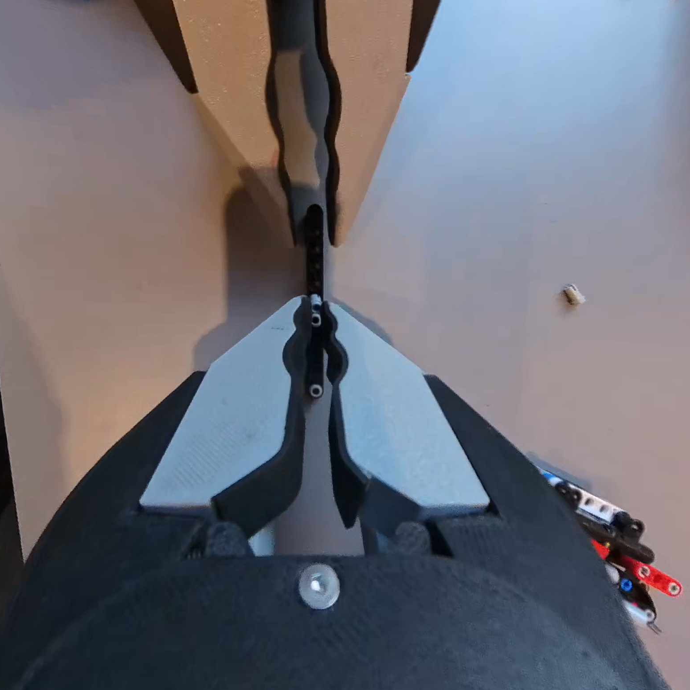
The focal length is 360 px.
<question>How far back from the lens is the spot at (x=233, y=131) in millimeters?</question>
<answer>110 mm</answer>
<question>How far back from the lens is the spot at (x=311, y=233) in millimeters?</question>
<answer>159 mm</answer>
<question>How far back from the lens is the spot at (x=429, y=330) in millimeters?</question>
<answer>177 mm</answer>
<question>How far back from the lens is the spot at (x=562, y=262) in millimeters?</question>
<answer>185 mm</answer>
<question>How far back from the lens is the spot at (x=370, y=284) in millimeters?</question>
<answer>172 mm</answer>
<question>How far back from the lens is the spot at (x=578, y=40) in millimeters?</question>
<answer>179 mm</answer>
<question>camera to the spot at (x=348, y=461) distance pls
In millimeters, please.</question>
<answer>73 mm</answer>
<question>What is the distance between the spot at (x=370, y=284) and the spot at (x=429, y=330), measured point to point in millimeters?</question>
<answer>36 mm</answer>
